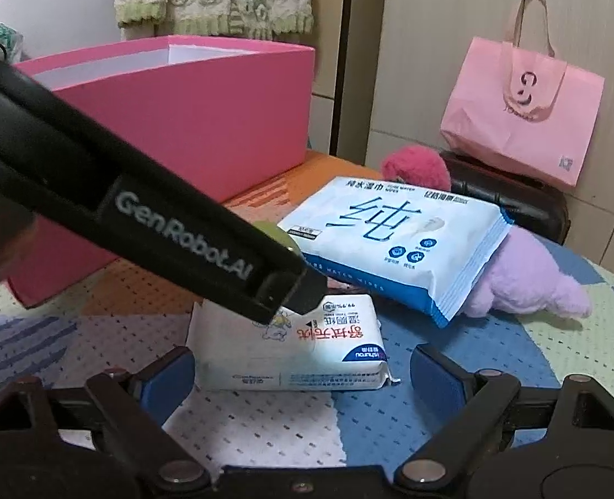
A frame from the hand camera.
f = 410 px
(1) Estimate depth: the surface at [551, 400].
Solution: 7.7 cm
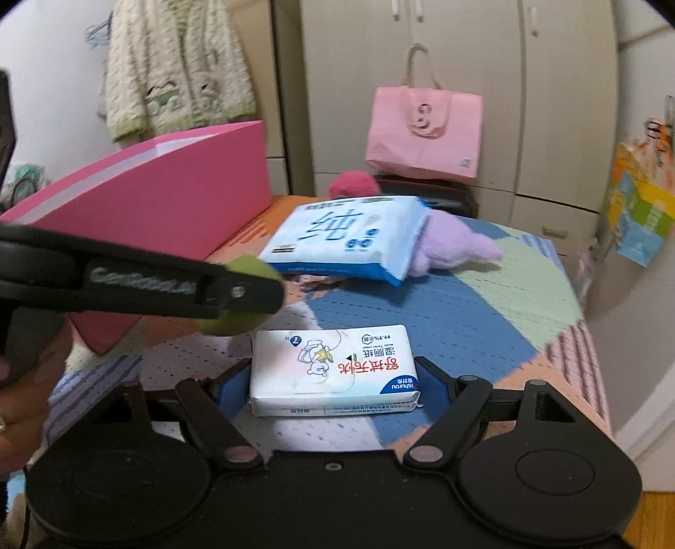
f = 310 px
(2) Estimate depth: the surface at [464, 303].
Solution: 21.3 cm
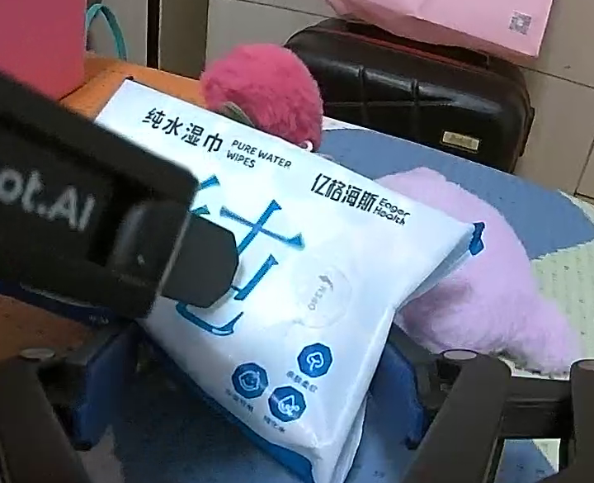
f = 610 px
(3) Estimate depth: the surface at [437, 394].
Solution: 10.6 cm
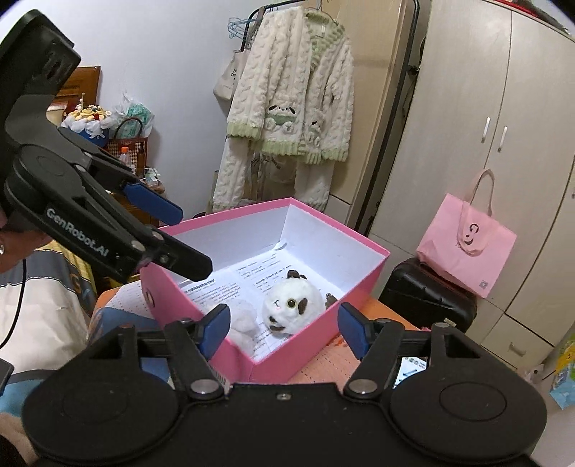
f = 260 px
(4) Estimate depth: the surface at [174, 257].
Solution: 14.3 cm
